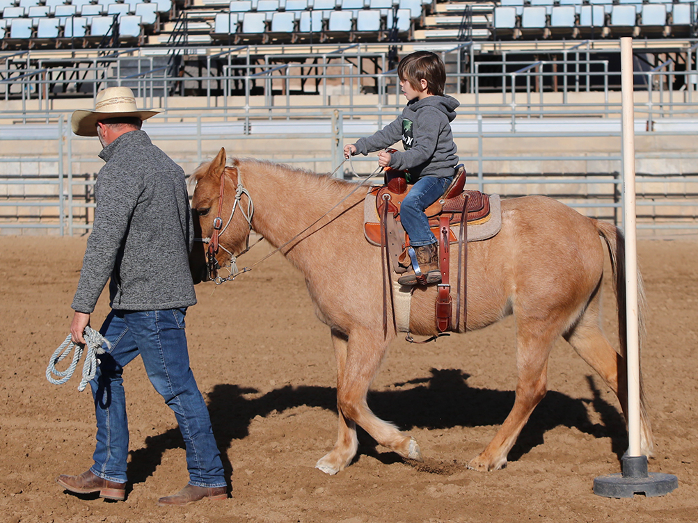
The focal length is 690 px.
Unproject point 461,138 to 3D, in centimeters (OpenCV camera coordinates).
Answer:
(234, -257, 1454)

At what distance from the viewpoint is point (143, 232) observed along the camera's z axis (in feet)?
10.8

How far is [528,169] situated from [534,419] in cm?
931

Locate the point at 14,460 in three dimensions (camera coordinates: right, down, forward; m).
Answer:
(-1.92, 1.14, 3.99)

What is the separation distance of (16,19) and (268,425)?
2085 cm

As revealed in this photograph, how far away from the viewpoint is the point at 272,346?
6.65 metres

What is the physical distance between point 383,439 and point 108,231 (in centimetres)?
180

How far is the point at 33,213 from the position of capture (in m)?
13.9

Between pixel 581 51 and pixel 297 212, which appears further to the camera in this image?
pixel 581 51

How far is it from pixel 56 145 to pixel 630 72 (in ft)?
43.9

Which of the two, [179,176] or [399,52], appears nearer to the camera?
[179,176]

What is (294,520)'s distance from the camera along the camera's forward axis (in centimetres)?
327

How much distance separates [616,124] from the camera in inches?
569

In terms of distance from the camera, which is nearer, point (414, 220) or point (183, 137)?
point (414, 220)

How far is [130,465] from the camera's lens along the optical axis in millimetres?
3996

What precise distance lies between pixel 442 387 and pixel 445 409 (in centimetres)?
48

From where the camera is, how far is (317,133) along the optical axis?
46.4 ft

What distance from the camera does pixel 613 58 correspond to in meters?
18.9

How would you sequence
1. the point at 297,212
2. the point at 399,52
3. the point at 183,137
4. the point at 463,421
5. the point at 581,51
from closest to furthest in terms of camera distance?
1. the point at 297,212
2. the point at 463,421
3. the point at 183,137
4. the point at 581,51
5. the point at 399,52

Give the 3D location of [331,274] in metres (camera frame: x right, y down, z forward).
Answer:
(-0.10, 0.07, 3.93)

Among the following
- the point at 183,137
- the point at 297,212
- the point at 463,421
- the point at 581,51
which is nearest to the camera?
the point at 297,212

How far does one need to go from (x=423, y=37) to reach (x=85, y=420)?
678 inches

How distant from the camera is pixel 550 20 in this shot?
63.1ft
